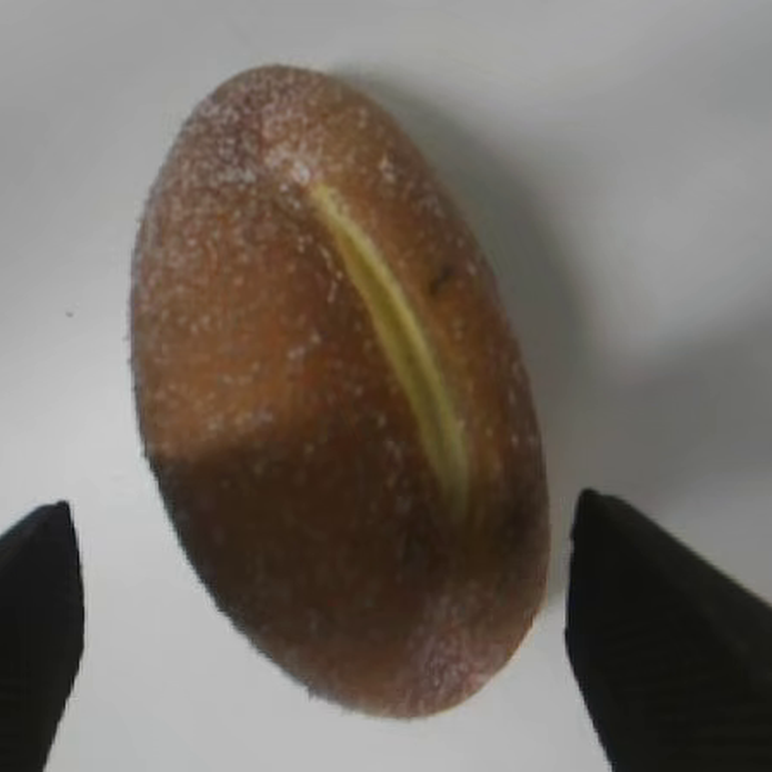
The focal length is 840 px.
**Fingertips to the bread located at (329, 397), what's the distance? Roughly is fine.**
1 inch.

